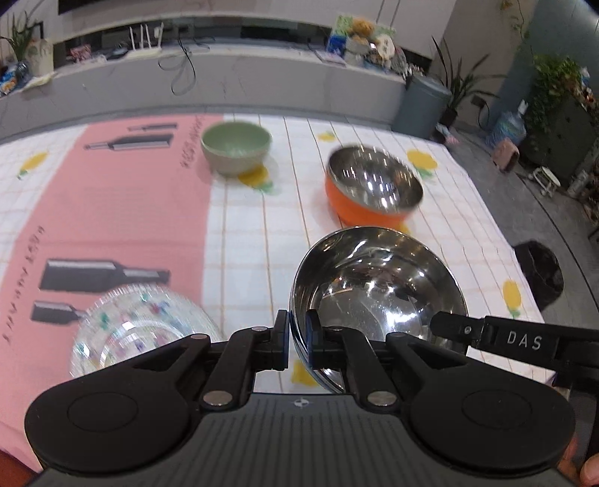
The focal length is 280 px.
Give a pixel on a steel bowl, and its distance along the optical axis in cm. (x=378, y=296), 20 centimetres
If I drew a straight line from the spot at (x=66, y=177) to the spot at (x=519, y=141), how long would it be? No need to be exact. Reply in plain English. roughly 265 centimetres
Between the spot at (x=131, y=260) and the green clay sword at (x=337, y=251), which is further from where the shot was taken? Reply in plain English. I can't answer that: there isn't a green clay sword in the photo.
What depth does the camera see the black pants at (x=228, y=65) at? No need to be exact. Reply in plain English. I can't spot any black pants.
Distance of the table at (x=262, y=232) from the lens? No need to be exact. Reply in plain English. 32 centimetres, roughly.
